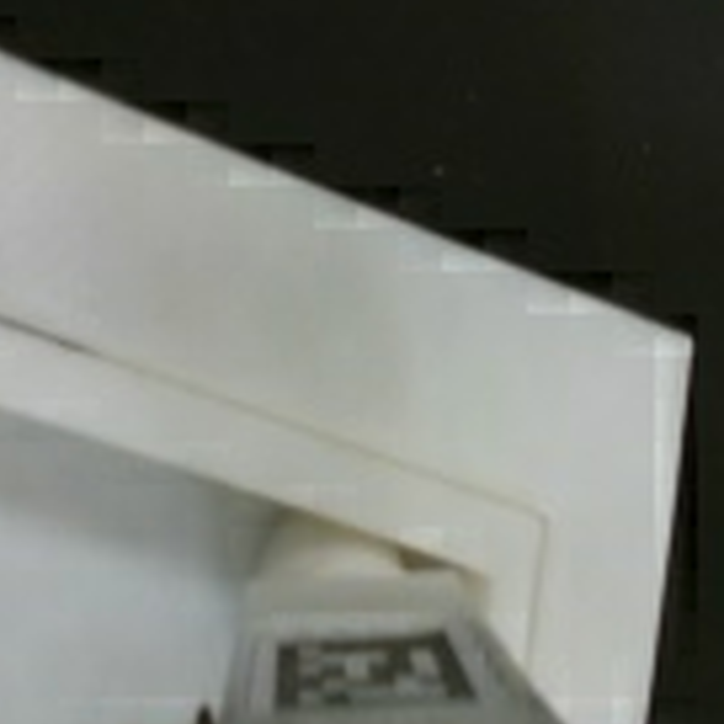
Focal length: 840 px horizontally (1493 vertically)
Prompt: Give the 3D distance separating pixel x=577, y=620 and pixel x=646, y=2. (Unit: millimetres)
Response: Roughly 69 millimetres in a straight line.

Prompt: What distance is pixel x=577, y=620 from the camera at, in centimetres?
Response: Approximately 13.6 centimetres.

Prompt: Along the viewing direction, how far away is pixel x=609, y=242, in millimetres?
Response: Approximately 163 millimetres.

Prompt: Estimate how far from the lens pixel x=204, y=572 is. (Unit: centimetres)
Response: Looks like 15.1 centimetres.

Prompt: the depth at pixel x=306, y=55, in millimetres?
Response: Roughly 151 millimetres from the viewpoint.

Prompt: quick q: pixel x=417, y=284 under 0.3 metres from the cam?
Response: Yes

